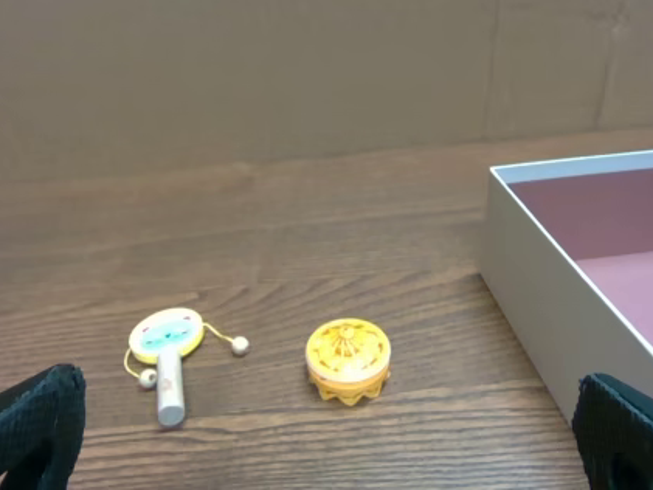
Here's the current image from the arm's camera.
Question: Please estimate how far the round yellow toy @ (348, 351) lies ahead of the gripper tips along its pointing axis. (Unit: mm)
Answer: The axial distance from the jaws to the round yellow toy @ (348, 351) is 166 mm.

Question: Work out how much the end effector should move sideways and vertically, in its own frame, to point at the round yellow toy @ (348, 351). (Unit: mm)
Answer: In gripper coordinates, pointing the fingers straight at the round yellow toy @ (348, 351) calls for a shift of 10 mm right and 137 mm down.

